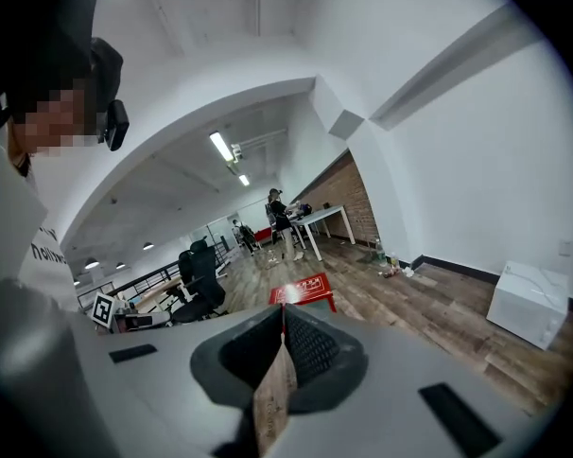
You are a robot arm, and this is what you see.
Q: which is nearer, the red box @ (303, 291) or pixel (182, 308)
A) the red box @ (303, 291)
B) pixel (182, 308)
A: A)
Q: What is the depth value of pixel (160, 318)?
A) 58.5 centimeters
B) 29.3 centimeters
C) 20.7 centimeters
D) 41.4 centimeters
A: C)
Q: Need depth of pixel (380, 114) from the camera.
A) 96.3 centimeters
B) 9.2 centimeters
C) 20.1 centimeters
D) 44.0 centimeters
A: A)
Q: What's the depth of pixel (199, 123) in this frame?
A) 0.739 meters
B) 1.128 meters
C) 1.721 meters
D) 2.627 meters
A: B)
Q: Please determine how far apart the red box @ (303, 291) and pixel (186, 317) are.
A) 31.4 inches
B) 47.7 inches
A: B)
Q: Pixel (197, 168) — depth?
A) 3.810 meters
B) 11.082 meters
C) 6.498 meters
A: A)
